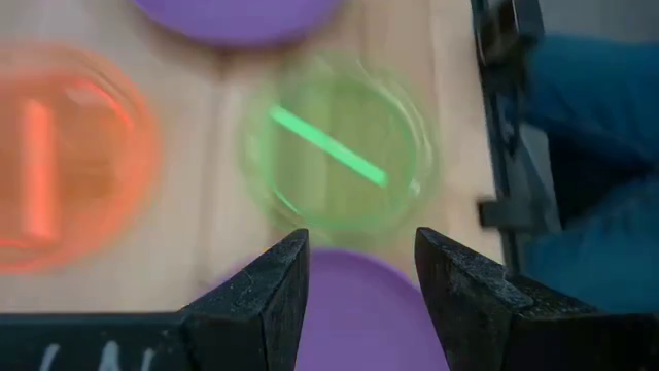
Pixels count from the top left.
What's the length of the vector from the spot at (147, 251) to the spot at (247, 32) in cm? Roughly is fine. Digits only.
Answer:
18
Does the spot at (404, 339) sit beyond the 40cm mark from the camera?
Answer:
no
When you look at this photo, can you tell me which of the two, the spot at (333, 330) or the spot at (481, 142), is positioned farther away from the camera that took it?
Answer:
spot at (481, 142)
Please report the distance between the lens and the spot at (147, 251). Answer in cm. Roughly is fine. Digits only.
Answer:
23
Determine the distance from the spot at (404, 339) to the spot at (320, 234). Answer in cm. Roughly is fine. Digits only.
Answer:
9
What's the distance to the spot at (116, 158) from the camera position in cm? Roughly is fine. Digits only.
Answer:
24
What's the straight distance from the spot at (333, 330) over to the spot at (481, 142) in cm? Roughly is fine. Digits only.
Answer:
20
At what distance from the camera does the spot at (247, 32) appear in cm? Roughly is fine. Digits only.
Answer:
26
